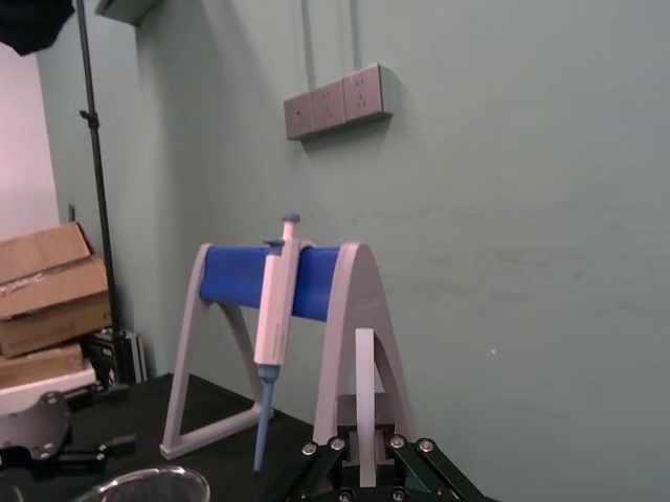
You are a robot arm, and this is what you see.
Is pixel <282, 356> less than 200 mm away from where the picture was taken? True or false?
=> false
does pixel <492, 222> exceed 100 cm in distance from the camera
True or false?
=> false
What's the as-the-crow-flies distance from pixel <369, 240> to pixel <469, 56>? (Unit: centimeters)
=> 37.0
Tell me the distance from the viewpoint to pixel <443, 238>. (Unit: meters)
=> 0.728
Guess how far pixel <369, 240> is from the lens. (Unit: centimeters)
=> 83.8
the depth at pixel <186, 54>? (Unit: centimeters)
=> 122.5
